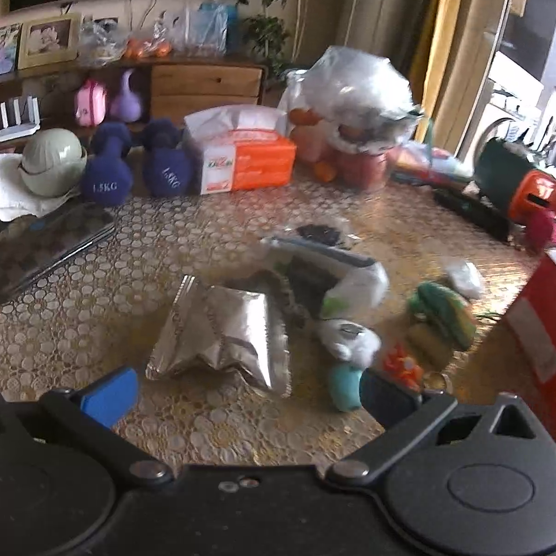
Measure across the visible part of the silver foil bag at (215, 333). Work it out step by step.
True size ≈ 9.2 cm
Edges: (163, 326), (287, 343)
Size in pixels = √((287 − 163)² + (343 − 326)²) = 125 px
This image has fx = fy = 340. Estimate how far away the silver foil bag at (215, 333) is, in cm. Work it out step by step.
Distance = focal length × true size / size in pixels = 340 × 9.2 / 125 = 25.0 cm
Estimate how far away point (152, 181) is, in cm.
38.6
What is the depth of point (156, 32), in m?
1.20
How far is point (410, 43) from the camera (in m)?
1.14
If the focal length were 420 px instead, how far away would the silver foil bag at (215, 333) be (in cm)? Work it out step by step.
Distance = focal length × true size / size in pixels = 420 × 9.2 / 125 = 30.9 cm
